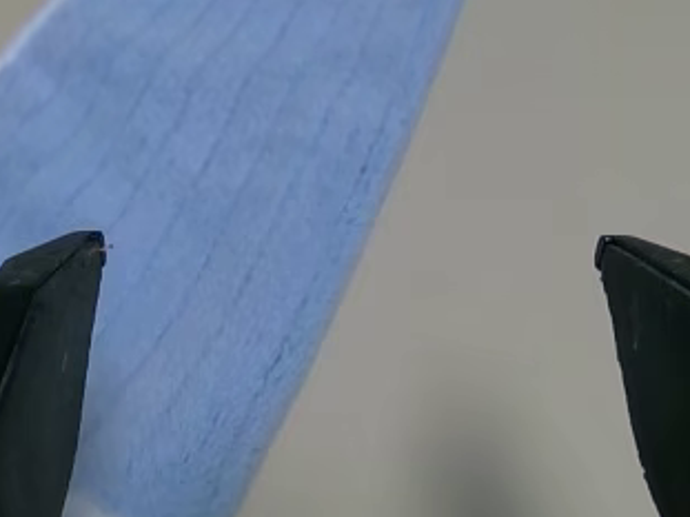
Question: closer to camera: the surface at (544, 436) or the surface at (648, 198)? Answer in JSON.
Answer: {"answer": "surface at (544, 436)"}

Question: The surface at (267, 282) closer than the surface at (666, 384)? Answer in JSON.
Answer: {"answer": false}

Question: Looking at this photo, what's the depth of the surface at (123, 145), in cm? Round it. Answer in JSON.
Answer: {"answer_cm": 23}

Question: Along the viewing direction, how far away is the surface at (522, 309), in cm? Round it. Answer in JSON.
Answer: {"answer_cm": 21}

